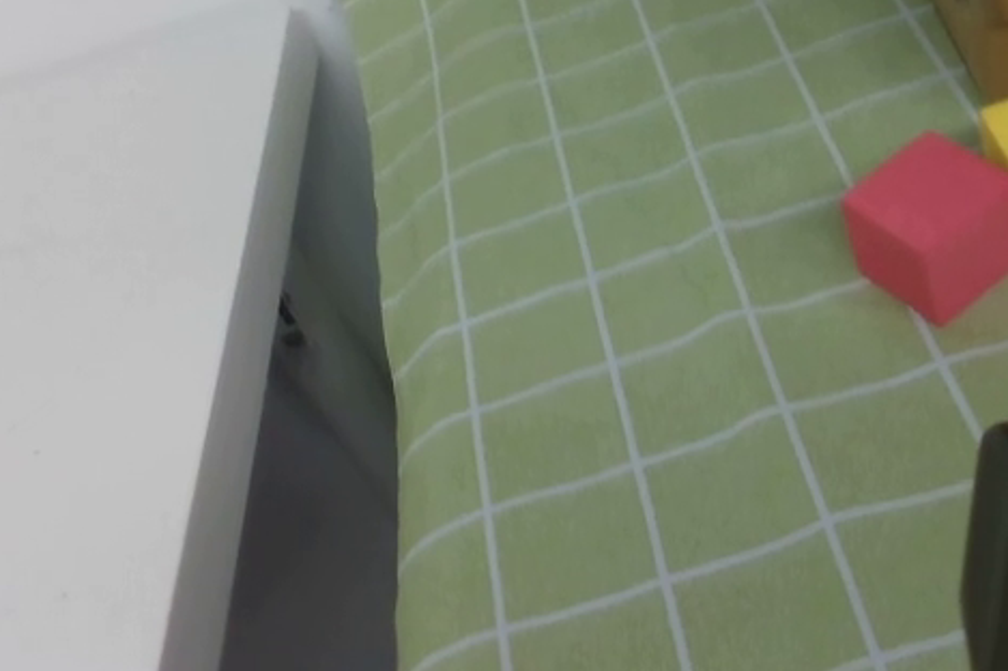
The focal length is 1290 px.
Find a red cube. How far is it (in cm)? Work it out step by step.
Position in the image: (936, 220)
Opposite edges: (873, 278), (1003, 170)
Size in pixels = sqrt((1003 - 873)**2 + (278 - 170)**2) = 169 px
Real size ~ 5.6 cm
Depth = focal length * real size / size in pixels = 1290 * 5.6 / 169 = 42.7 cm
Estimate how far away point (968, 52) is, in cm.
49.9
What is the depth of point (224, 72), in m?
0.692
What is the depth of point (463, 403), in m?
0.470
